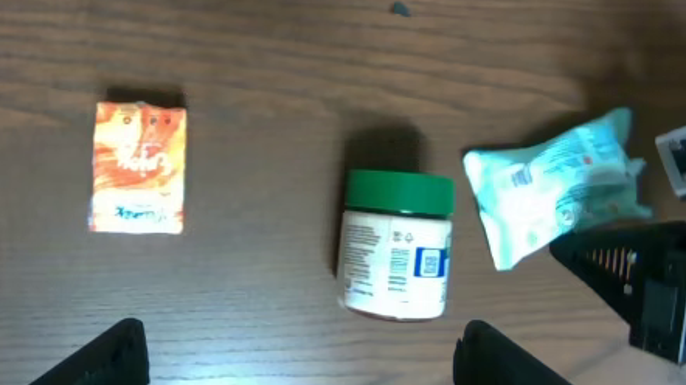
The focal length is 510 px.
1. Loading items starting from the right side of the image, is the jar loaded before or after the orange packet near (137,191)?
Before.
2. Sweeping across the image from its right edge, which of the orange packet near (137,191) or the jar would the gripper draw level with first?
The jar.
